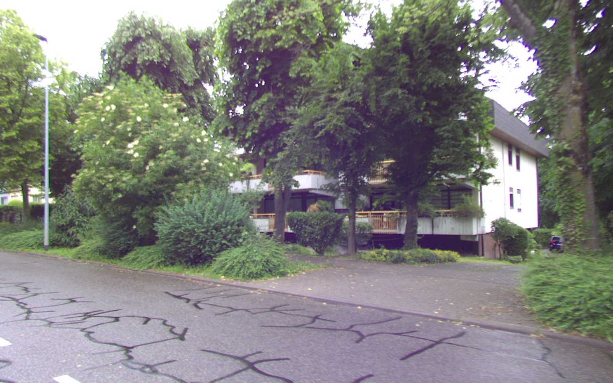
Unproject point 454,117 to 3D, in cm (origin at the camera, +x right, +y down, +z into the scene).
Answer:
(453, -219, 1356)

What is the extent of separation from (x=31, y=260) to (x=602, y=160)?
53.4ft

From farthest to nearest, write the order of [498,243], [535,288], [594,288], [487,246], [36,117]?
1. [498,243]
2. [487,246]
3. [36,117]
4. [535,288]
5. [594,288]

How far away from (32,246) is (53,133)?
19.8ft

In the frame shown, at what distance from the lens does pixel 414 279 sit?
1027cm

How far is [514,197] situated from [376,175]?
1966cm

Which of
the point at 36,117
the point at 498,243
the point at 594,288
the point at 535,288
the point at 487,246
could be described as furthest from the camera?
the point at 498,243

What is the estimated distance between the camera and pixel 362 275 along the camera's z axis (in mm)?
10823

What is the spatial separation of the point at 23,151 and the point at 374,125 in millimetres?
15726

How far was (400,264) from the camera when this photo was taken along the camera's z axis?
513 inches

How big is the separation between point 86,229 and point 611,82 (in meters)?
18.1

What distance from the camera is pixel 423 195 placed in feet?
51.3

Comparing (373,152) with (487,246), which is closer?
(373,152)

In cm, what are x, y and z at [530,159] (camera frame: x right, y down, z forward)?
(1722, -241, 3431)

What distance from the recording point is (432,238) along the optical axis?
25955mm

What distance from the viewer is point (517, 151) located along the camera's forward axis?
31.1m

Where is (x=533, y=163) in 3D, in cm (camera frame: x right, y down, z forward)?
(1808, -212, 3543)

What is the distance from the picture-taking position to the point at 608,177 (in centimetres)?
3713

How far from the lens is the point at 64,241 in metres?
18.0

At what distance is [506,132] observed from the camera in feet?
83.6

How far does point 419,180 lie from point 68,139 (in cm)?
1832

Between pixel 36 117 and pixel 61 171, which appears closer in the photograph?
pixel 36 117

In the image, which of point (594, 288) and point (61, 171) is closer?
point (594, 288)
